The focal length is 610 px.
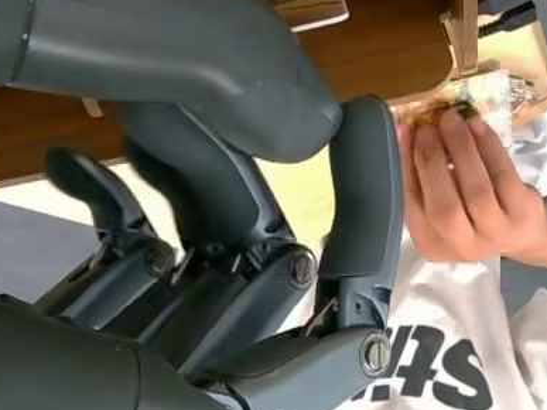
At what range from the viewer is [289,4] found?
0.482ft

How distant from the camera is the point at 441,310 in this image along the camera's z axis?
24.37 inches

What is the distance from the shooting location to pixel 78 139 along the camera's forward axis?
0.182m

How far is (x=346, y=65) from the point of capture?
177mm

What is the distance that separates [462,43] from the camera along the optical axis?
0.535 ft

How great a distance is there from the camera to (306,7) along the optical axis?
14.6 cm
